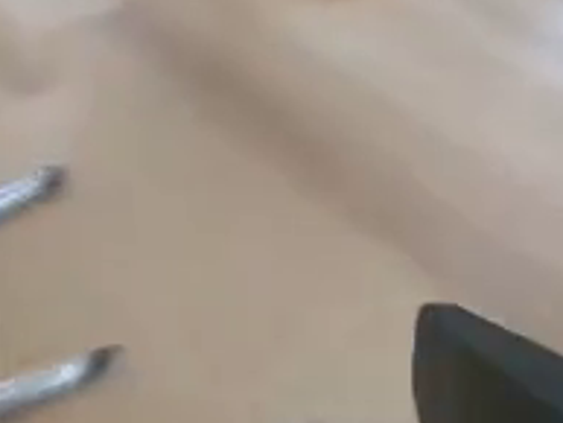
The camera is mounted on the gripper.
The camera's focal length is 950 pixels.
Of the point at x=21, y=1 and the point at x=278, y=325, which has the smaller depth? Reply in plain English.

I'd say the point at x=278, y=325.

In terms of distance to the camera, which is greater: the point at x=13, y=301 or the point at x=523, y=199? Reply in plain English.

The point at x=523, y=199.

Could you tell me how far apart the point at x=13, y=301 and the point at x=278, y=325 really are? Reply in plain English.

61mm or so.

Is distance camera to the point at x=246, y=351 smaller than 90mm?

No.

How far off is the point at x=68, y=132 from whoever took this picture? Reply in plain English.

Its depth is about 256mm.

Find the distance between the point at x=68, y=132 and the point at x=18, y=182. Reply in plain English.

28mm

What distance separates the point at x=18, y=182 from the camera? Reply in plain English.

Around 232mm.

